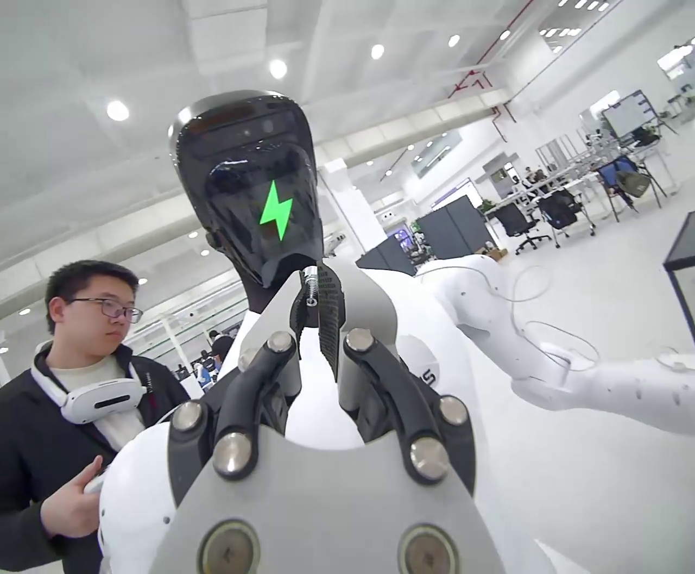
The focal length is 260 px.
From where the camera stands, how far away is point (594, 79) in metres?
3.894

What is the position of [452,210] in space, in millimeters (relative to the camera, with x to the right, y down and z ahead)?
(1744, -1012, 3848)

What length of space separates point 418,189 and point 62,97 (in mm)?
6360

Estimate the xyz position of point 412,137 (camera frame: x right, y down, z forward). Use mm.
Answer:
(1725, -3143, 5699)

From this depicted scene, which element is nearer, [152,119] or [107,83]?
[107,83]

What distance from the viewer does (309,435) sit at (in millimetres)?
227

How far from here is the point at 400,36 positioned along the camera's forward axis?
4060 millimetres

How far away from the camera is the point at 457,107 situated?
5.842m

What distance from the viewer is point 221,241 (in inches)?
11.88

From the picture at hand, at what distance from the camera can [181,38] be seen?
9.129ft

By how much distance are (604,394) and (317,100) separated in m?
5.340

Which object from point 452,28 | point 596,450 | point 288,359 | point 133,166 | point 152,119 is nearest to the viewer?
point 288,359

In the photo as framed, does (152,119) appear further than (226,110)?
Yes

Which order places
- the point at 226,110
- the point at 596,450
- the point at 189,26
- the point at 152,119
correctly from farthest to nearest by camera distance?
the point at 152,119 → the point at 189,26 → the point at 596,450 → the point at 226,110

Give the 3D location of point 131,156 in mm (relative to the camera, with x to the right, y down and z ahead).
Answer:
(-2962, -1770, 3691)

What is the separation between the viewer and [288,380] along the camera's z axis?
0.284 ft

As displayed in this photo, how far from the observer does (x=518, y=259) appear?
3644 millimetres

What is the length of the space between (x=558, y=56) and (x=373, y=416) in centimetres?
721.0

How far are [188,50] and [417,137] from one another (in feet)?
15.045

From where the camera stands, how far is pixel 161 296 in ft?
18.375

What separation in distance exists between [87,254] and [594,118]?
883.9 cm

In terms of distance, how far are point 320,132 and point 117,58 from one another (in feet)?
10.871
